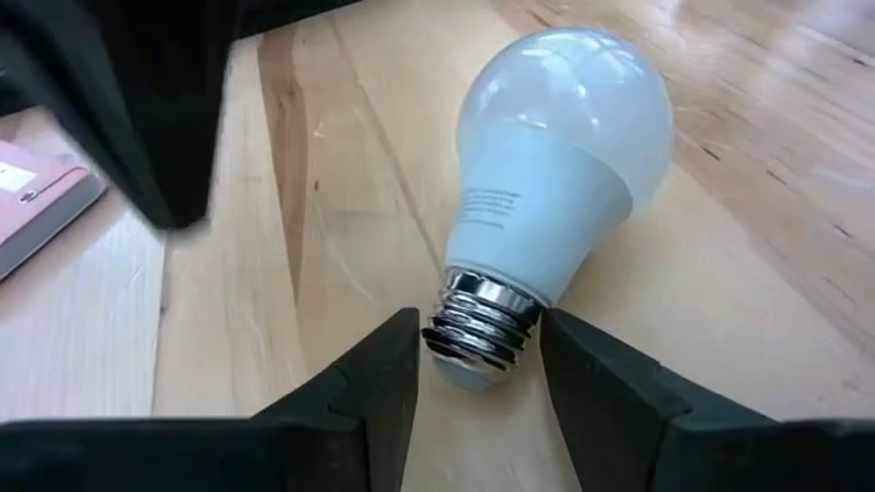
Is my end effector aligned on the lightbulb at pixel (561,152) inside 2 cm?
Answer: No
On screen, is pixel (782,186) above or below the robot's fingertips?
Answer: Above
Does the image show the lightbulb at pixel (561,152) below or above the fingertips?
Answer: Above
